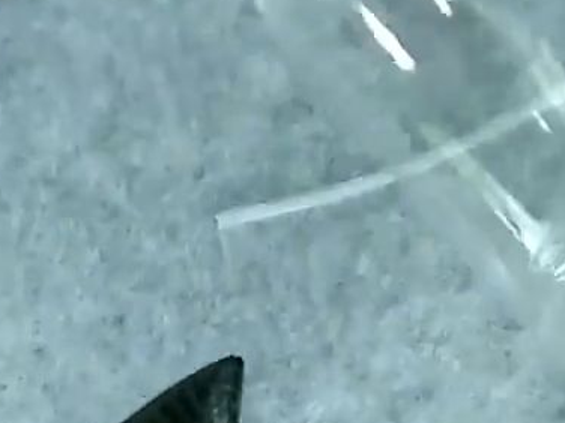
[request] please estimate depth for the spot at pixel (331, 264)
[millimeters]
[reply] Along the camera's viewing axis, the spot at pixel (331, 264) is 153 mm out.
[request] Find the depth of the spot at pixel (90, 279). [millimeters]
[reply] In camera coordinates, the spot at pixel (90, 279) has a depth of 151 mm.
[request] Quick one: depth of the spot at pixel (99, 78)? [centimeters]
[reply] Looking through the camera, the spot at pixel (99, 78) is about 13.8 cm away.
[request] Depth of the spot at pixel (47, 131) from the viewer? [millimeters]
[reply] The spot at pixel (47, 131) has a depth from the camera of 140 mm.
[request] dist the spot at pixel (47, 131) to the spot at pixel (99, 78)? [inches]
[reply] The spot at pixel (47, 131) and the spot at pixel (99, 78) sit about 0.6 in from each other.
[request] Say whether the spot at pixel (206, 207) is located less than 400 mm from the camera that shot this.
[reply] yes
